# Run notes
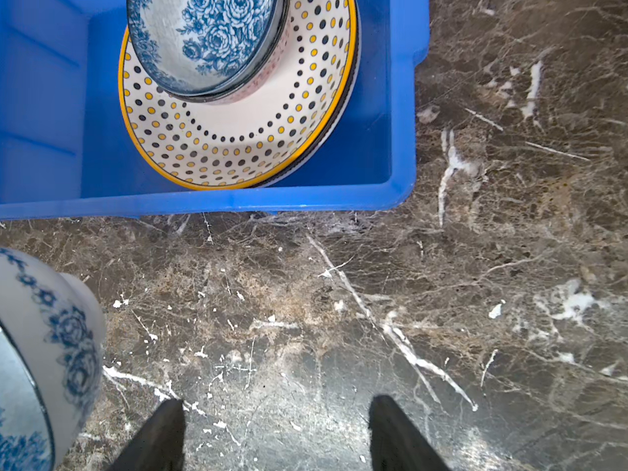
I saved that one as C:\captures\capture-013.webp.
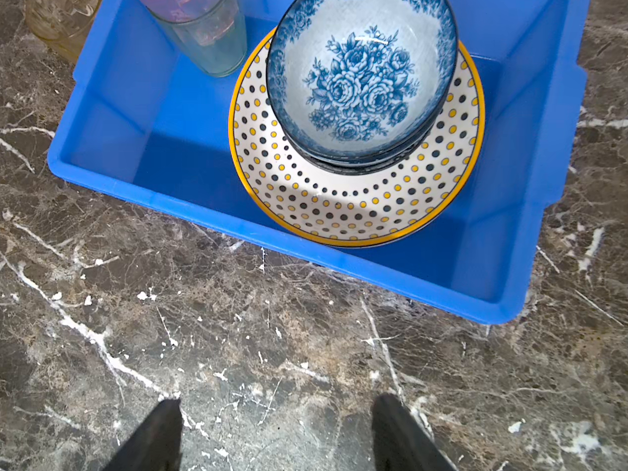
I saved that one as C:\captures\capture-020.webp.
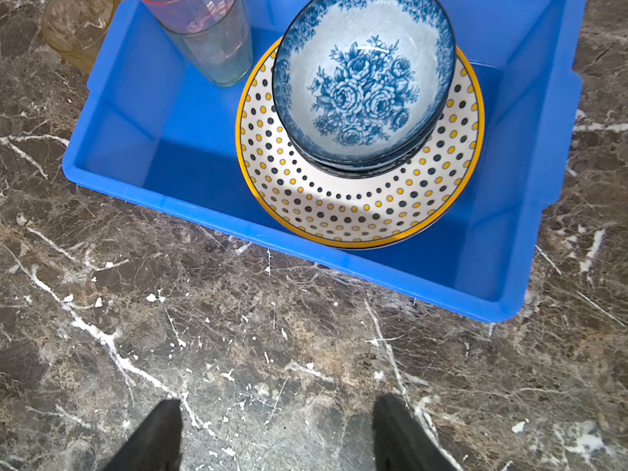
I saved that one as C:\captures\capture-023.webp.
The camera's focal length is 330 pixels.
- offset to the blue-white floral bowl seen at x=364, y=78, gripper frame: right: 7.1 centimetres / up: 6.5 centimetres / forward: 22.2 centimetres
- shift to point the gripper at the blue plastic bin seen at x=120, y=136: left: 15.1 centimetres / up: 1.3 centimetres
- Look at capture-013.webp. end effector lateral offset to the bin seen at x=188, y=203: left: 5.6 centimetres
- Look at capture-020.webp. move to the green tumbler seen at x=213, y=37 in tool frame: left: 5.4 centimetres / up: 9.3 centimetres / forward: 28.0 centimetres
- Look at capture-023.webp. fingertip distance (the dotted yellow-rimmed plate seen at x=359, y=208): 22.2 centimetres
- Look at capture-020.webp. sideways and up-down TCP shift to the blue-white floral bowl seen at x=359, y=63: right: 6.5 centimetres / up: 7.5 centimetres
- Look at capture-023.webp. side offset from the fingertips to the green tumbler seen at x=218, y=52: left: 5.3 centimetres
